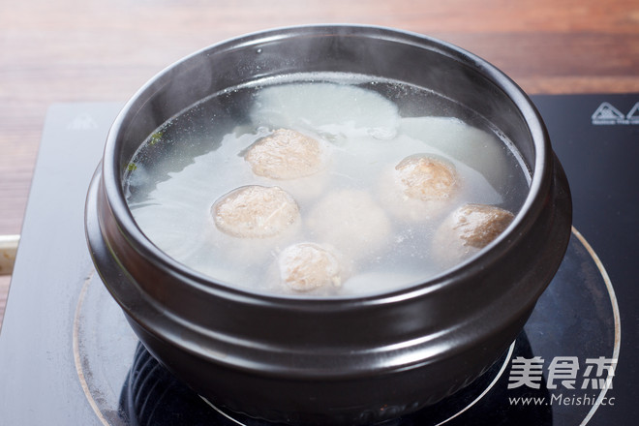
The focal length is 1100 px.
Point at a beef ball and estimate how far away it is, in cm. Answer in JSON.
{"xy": [255, 212], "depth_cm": 52.7}
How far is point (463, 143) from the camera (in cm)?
57.3
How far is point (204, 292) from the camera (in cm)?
43.7
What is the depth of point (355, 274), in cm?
50.4
